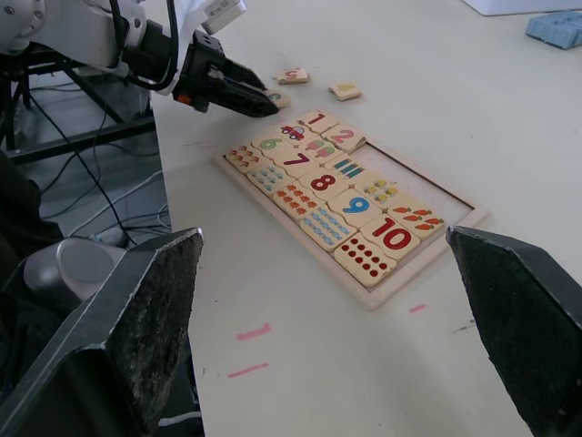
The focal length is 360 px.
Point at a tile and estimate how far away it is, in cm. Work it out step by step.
Location: (360, 257)
Edge pixels: (345, 243), (384, 277)
Apparent span = √((384 - 345)² + (277 - 243)²) = 52 px
True span ≈ 3.6 cm
Depth = focal length × true span / apparent span = 360 × 3.6 / 52 = 24.9 cm
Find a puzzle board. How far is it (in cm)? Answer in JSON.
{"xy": [373, 225], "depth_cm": 25.7}
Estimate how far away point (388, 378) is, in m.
0.188
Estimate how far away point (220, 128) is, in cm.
36.4
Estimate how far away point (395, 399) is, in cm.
18.1
